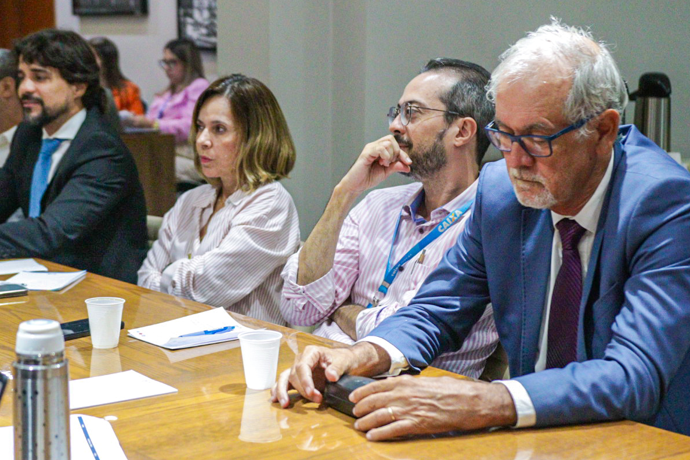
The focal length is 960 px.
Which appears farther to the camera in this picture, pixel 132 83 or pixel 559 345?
pixel 132 83

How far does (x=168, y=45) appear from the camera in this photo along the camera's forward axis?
691 cm

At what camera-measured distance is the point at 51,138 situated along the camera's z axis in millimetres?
3305

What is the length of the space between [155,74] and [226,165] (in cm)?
509

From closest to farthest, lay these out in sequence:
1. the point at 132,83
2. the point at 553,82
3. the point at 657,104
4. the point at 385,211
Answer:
1. the point at 553,82
2. the point at 385,211
3. the point at 657,104
4. the point at 132,83

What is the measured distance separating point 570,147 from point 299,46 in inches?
80.5

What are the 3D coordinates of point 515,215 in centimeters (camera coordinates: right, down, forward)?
(34, -3, 190)

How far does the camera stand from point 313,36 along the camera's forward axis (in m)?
3.66

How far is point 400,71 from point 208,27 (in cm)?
394

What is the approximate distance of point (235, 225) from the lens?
110 inches

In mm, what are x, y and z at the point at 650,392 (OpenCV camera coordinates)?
(494, 263, 1557)

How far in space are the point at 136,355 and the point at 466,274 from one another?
0.69 metres

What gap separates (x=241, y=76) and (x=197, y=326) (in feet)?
3.66

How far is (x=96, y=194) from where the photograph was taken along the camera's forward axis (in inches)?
123

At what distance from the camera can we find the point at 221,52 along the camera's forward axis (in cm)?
376

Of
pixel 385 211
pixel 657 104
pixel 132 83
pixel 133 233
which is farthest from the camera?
pixel 132 83

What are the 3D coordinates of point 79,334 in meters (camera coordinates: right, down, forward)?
(-0.56, 0.22, 2.01)

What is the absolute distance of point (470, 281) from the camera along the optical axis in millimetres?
1992

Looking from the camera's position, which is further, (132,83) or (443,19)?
(132,83)

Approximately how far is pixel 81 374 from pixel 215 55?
5.83 meters

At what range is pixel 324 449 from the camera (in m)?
1.39

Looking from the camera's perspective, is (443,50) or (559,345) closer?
(559,345)

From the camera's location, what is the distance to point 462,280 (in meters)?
2.00
